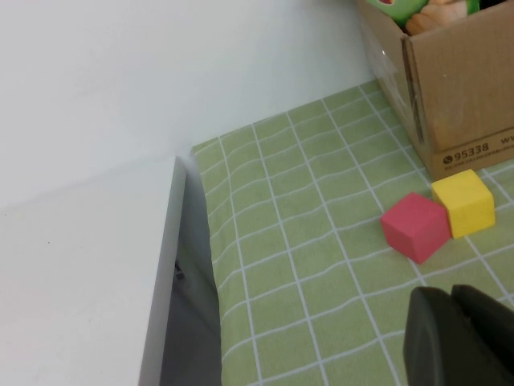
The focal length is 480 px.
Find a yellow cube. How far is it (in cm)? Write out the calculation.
Pixel: (465, 203)
Edge pixels: (454, 174), (476, 230)
Apparent span = sqrt((476 - 454)^2 + (230 - 174)^2) = 60 px
Physical span ≈ 5.3 cm
Depth = focal length * physical span / apparent span = 480 * 5.3 / 60 = 42.4 cm
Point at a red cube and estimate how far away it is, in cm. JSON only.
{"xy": [414, 227], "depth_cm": 41.2}
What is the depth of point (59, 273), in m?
0.621
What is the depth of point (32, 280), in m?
0.631
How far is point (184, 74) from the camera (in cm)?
67.1
